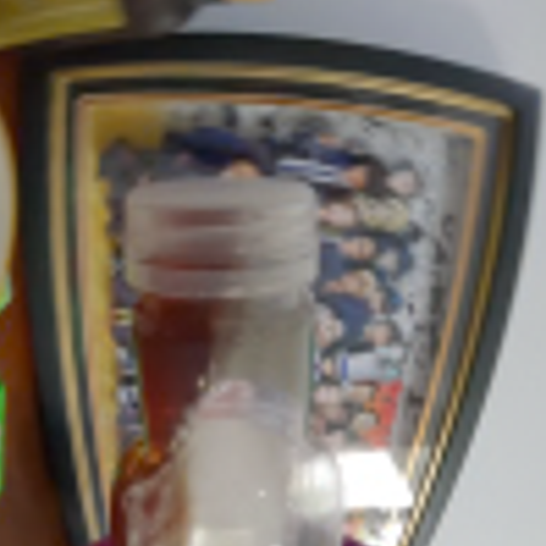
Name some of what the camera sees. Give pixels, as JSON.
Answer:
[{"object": "clear bottle", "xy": [217, 421]}]

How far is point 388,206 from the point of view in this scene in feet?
1.04

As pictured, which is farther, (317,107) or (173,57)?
(317,107)

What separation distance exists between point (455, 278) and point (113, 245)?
0.784 ft

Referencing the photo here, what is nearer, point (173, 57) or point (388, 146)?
point (173, 57)

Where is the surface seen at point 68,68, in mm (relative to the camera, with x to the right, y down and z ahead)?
(-122, -132, 263)

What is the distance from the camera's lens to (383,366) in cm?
35.1

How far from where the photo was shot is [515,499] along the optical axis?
1.443 ft

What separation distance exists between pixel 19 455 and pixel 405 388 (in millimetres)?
302

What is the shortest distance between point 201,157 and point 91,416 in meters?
0.21

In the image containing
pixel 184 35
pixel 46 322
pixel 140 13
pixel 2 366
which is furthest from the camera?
pixel 46 322

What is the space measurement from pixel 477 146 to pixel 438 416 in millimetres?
207

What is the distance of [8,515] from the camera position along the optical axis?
28.6 centimetres

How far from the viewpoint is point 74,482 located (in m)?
0.35

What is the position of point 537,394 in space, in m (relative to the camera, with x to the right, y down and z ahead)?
(0.257, 0.106, 0.401)

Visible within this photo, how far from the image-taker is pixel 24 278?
12.00 inches

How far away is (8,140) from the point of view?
26.9 cm

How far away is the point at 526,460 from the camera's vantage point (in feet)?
1.39
